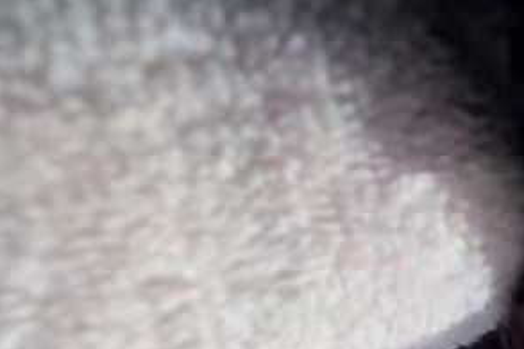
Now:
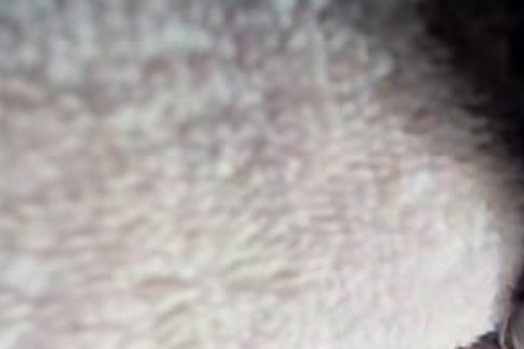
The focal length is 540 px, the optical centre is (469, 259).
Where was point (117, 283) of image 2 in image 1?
moved
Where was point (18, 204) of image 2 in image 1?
moved
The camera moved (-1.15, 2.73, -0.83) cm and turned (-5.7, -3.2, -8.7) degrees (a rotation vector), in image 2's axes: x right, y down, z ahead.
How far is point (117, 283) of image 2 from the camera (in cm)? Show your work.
Same point in image 1: it moved, so can't triangulate
Depth ≈ 6.7 cm
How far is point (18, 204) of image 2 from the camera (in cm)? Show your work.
Same point in image 1: it moved, so can't triangulate
Depth ≈ 6.2 cm
